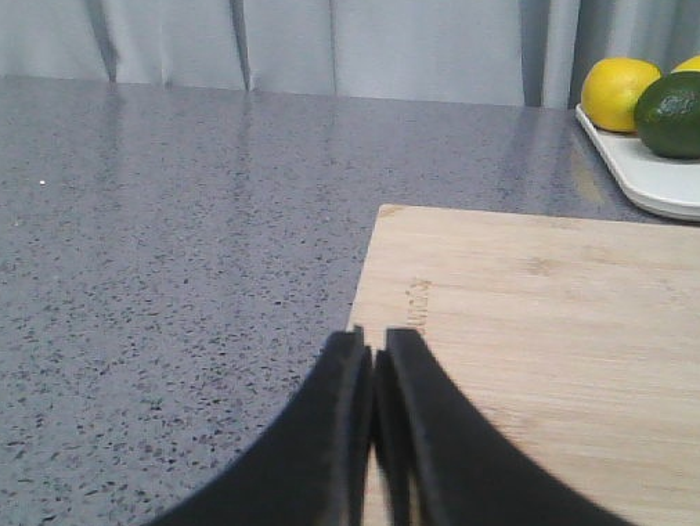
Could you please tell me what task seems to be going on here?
Possibly moving produce; it's not clear yet.
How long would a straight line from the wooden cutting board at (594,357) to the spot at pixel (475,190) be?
212 millimeters
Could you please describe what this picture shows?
A dark gripper is seen over a speckled grey countertop with a pale wooden board, and a white dish at the right holds yellow and dark green produce.
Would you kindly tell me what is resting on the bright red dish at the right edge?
The dish is white, not red; it holds yellow and dark green produce.
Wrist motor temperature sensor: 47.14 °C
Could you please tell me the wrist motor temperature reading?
47.14 °C
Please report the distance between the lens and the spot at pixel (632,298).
290 millimeters
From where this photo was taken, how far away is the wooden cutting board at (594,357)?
251 millimeters
